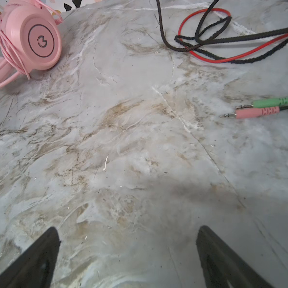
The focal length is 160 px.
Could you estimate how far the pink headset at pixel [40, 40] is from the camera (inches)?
11 inches.
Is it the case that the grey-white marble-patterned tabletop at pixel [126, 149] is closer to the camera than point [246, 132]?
No.
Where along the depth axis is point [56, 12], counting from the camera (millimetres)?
494 millimetres.
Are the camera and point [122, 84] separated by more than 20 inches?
No.
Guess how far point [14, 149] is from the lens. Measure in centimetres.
25 centimetres.
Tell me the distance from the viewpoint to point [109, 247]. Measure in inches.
6 inches.
